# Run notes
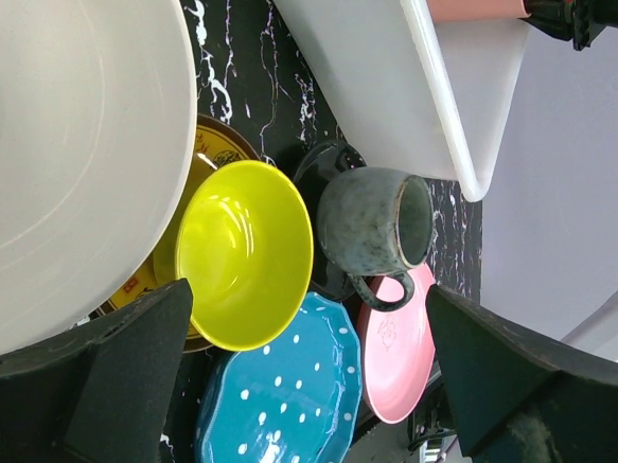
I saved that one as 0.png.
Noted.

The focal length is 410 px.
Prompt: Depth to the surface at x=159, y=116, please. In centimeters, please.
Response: 17.0 cm

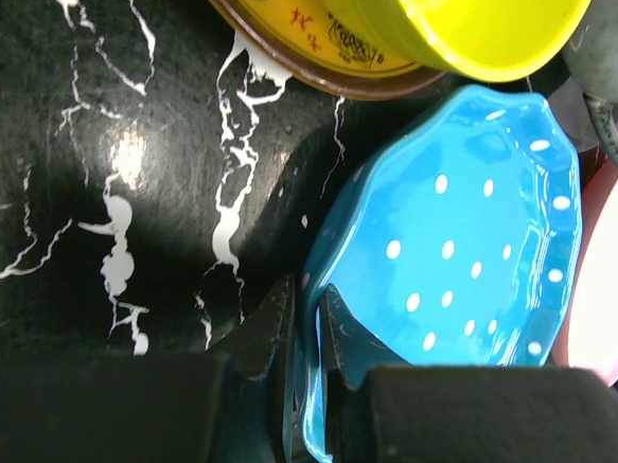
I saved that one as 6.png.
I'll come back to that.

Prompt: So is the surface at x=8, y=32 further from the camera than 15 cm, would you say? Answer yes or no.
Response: no

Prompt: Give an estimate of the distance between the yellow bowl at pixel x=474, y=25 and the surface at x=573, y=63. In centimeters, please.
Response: 9.6 cm

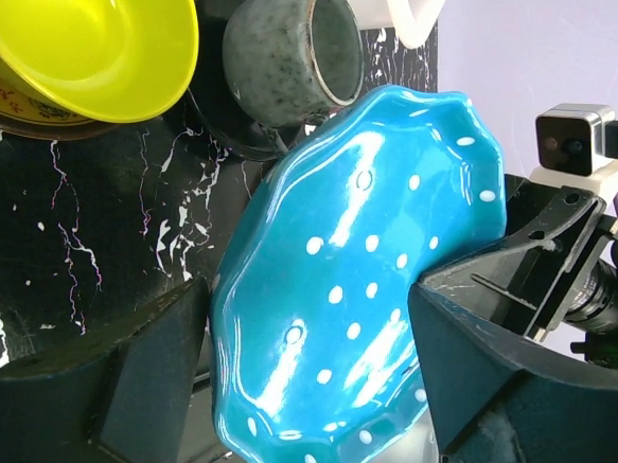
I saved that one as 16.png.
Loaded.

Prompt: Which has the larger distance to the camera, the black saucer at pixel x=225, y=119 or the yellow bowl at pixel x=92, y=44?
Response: the black saucer

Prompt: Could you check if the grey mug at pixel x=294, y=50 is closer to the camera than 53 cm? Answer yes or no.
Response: yes

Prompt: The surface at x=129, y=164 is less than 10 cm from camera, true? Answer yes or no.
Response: no

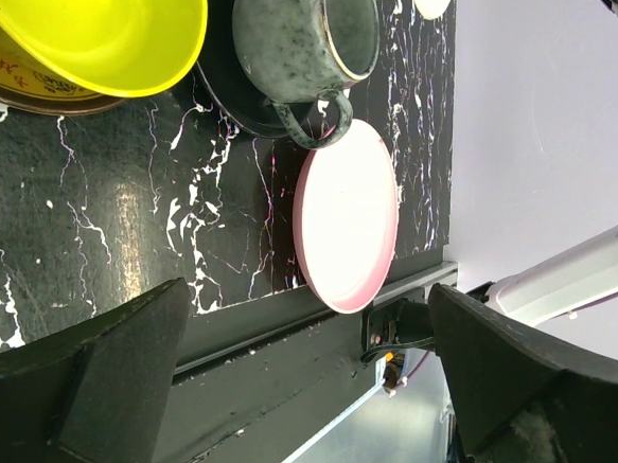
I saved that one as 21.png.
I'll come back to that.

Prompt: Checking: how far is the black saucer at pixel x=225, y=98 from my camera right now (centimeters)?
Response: 28.9 cm

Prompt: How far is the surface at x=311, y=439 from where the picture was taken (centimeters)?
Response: 42.5 cm

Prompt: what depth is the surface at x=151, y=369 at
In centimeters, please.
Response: 11.4 cm

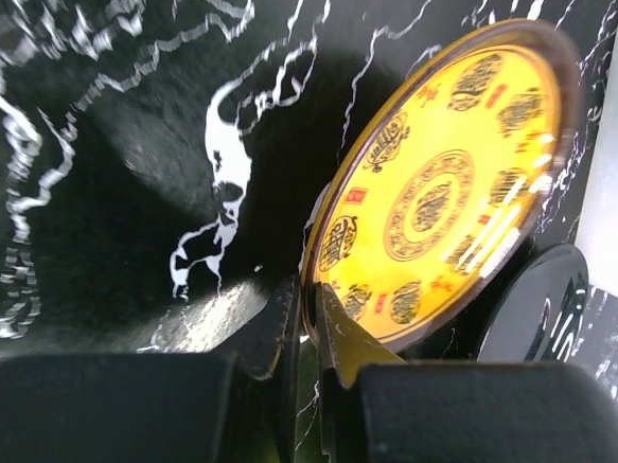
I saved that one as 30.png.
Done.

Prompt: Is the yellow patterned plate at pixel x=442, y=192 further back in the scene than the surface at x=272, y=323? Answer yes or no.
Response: yes

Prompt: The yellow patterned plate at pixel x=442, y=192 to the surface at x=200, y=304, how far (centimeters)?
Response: 11.5 cm

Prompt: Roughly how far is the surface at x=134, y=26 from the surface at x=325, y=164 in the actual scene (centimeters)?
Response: 7.8 cm

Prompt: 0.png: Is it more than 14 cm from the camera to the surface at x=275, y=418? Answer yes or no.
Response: yes

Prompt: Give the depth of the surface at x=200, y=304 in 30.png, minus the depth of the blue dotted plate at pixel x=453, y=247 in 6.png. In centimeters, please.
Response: -4.4 cm

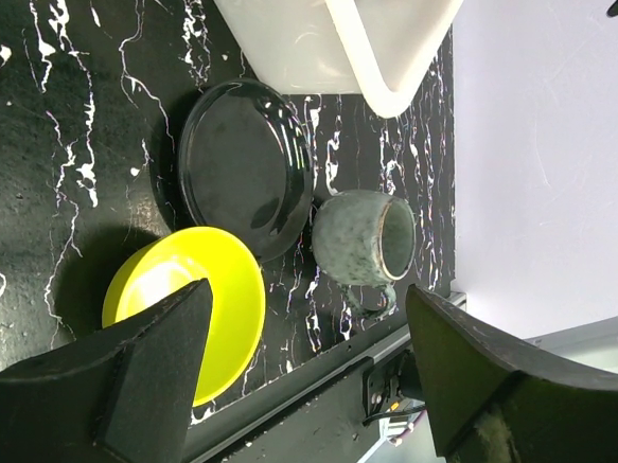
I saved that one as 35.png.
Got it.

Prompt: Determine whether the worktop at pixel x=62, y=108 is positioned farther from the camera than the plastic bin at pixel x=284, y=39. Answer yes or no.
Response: no

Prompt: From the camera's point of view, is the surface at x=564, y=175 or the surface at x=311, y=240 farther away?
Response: the surface at x=564, y=175

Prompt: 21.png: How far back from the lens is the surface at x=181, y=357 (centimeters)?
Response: 29.7 cm

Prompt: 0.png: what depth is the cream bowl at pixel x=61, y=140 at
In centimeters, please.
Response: 16.4 cm

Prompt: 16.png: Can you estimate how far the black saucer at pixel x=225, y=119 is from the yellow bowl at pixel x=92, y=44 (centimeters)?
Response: 9.8 cm

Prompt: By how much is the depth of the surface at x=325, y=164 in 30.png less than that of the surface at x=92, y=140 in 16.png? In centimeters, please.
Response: 7.9 cm

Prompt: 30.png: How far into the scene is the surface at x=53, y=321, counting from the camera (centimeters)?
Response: 11.9 cm

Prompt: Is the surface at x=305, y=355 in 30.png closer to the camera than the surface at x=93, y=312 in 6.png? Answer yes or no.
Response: no

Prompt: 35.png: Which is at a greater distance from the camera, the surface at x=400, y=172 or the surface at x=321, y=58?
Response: the surface at x=400, y=172

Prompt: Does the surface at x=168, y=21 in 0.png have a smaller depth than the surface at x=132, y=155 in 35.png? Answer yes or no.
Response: yes

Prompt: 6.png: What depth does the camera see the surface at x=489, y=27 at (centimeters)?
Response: 13.2 cm

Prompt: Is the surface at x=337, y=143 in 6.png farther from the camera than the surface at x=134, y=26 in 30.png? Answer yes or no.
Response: yes

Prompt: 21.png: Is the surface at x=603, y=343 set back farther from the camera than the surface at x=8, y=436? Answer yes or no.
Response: yes

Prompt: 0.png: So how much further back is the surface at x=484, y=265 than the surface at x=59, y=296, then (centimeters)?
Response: 72.4 cm

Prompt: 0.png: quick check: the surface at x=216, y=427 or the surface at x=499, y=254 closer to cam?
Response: the surface at x=216, y=427

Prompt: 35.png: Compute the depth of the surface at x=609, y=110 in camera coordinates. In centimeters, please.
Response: 64.7 cm

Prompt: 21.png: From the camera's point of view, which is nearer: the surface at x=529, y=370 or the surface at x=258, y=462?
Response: the surface at x=529, y=370

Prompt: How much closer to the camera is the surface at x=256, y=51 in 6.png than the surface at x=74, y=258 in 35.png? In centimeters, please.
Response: 12.1 cm

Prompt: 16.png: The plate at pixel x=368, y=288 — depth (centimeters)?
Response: 20.0 cm

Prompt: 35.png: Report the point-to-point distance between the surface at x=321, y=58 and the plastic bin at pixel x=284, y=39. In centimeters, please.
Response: 3.2 cm

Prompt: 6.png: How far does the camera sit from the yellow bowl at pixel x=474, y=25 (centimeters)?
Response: 13.5 cm

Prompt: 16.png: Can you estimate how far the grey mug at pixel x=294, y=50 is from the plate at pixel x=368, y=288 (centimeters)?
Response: 16.1 cm

